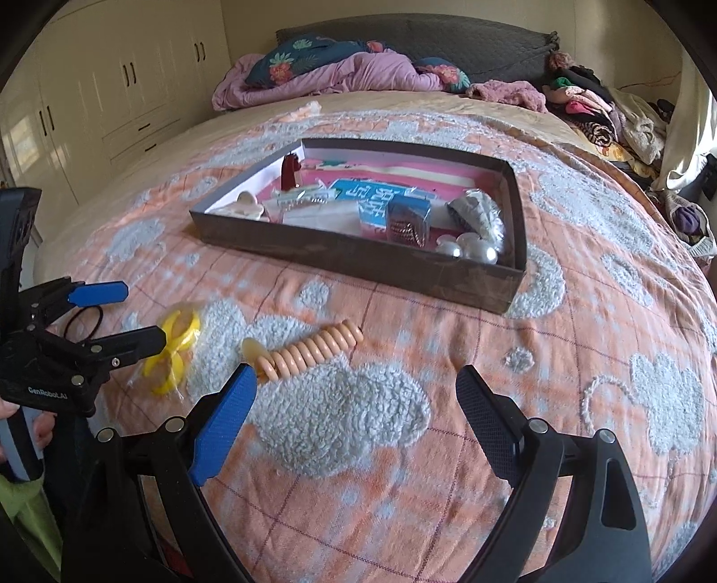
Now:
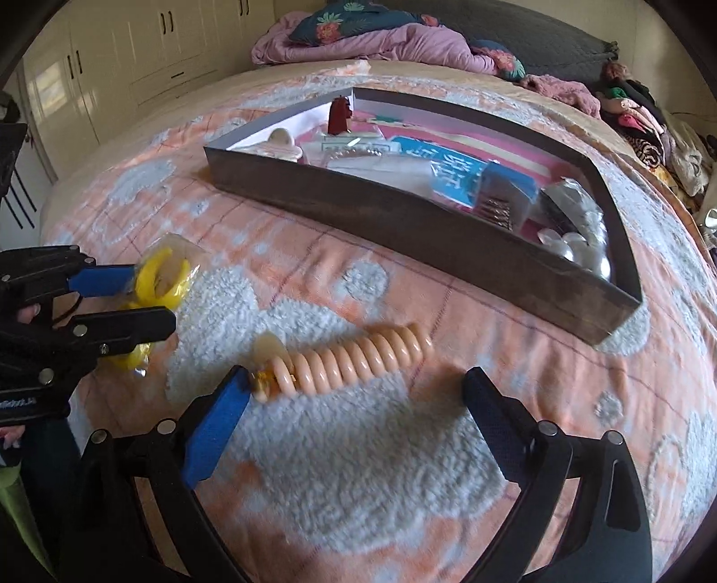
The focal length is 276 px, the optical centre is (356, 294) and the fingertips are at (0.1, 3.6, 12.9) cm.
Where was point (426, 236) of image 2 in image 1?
[351, 259]
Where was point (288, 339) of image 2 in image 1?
[268, 341]
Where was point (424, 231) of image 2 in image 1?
[349, 256]
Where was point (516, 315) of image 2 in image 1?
[427, 302]
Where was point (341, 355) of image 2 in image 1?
[301, 347]
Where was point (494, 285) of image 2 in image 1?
[409, 284]
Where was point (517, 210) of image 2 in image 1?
[420, 226]
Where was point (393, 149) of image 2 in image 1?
[331, 195]
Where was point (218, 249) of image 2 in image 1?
[213, 289]
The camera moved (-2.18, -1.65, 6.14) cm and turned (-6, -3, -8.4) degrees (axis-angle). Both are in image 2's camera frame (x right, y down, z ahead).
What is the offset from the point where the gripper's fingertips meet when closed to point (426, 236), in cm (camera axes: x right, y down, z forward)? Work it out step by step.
Match in image 1: (351, 259)
Lens distortion: small
Corrected for the turn = (351, 259) rotated by (6, 3, 8.4) degrees = (373, 230)
Disparity in x = 373 − 426 = -53 px
Pixels from centre = 373 − 356 = 17 px
Depth = (focal length × move right − pixels from centre × move ahead) ÷ disparity = (276 × (-2.18) − 17 × 6.14) ÷ (-53) = (-601.68 − 104.38) ÷ (-53) = -706.06 ÷ (-53) = 13.3 cm
Right of the camera ≈ 3.5 cm
Down from the camera ≈ -2.9 cm
From the fingertips = (right, down, depth) − fingertips = (3.5, -2.9, 13.3) − (0.1, 3.6, 12.9) = (3.4, -6.5, 0.4) cm
Is that point where the fingertips would close? no
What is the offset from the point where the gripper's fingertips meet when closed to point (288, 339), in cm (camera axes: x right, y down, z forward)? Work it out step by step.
Match in image 1: (268, 341)
Lens distortion: small
Corrected for the turn = (268, 341) rotated by (6, 3, 8.4) degrees = (281, 299)
Disparity in y = 299 − 339 = -40 px
Pixels from centre = 299 − 294 = 5 px
Depth = (focal length × move down − pixels from centre × move ahead) ÷ disparity = (276 × (-1.65) − 5 × 6.14) ÷ (-40) = (-455.4 − 30.7) ÷ (-40) = -486.1 ÷ (-40) = 12.2 cm
Right of the camera = (x − centre x) × depth ÷ focal length = (288 − 356) × 12.2 ÷ 276 = -3.0 cm
Down from the camera = (y − centre y) × depth ÷ focal length = (339 − 294) × 12.2 ÷ 276 = 2.0 cm
From the fingertips = (right, down, depth) − fingertips = (-3.0, 2.0, 12.2) − (0.1, 3.6, 12.9) = (-3.1, -1.6, -0.7) cm
Is that point where the fingertips would close? maybe
